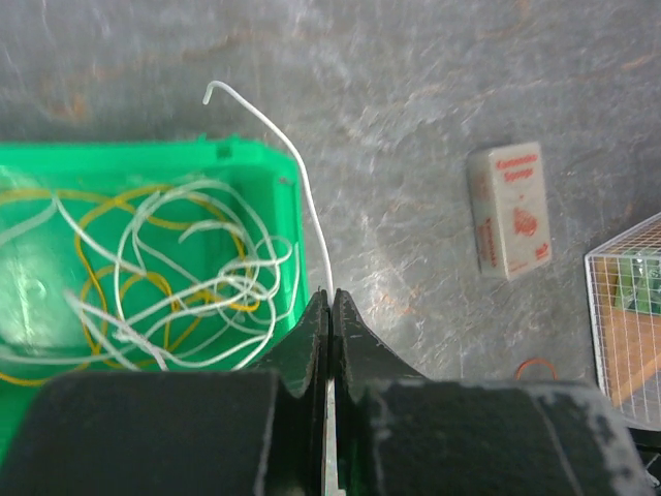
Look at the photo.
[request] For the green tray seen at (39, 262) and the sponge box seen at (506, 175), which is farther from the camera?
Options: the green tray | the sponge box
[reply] the sponge box
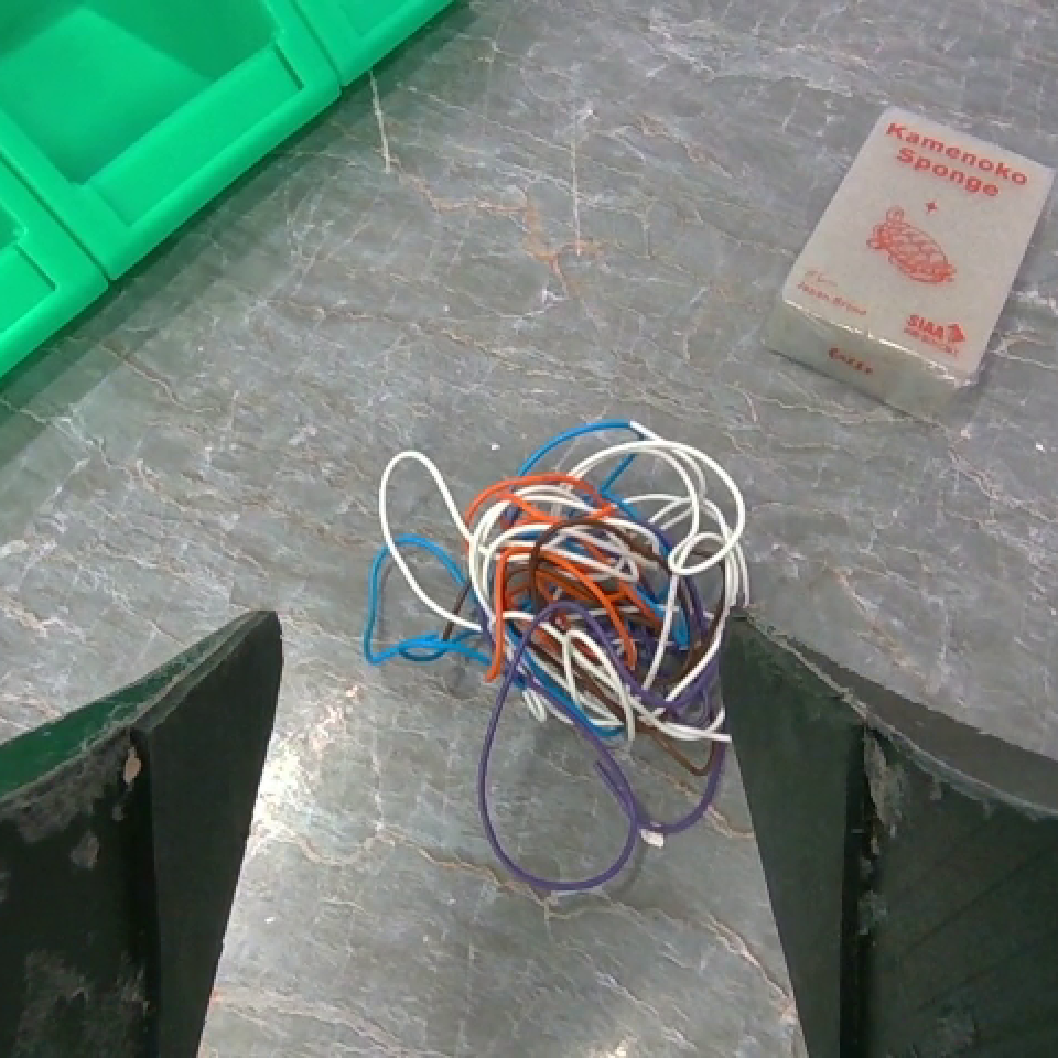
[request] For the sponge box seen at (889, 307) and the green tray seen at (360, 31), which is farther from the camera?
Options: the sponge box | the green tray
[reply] the green tray
